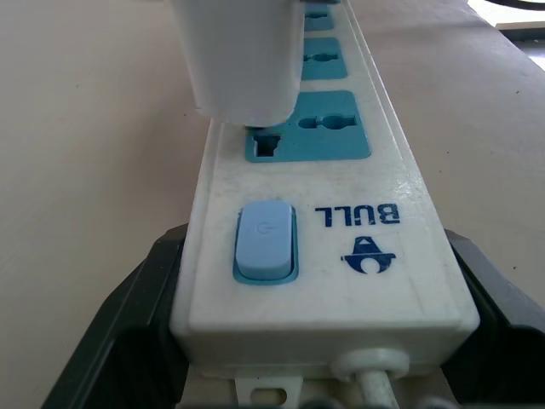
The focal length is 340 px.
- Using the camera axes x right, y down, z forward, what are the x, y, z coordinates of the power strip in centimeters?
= (1.9, 1.7, 6.1)
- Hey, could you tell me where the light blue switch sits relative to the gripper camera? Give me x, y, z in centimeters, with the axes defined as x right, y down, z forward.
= (-0.2, 0.7, 6.7)
